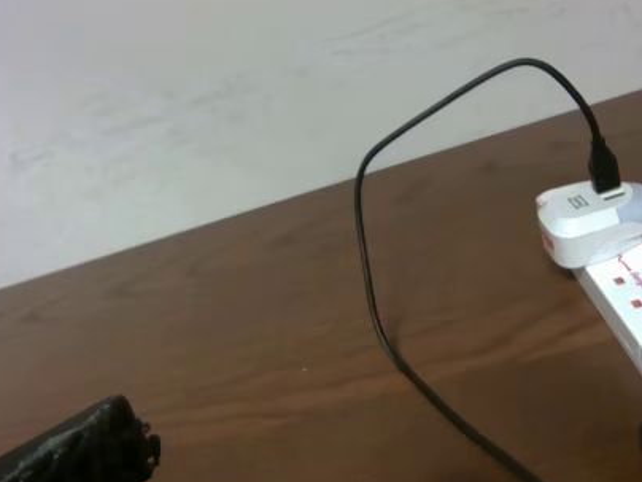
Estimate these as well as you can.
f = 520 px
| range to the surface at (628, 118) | 19.4in. |
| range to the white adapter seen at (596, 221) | 11.7in. |
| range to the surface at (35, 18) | 21.5in. |
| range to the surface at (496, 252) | 15.4in. |
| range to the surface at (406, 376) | 12.6in. |
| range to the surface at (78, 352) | 20.0in. |
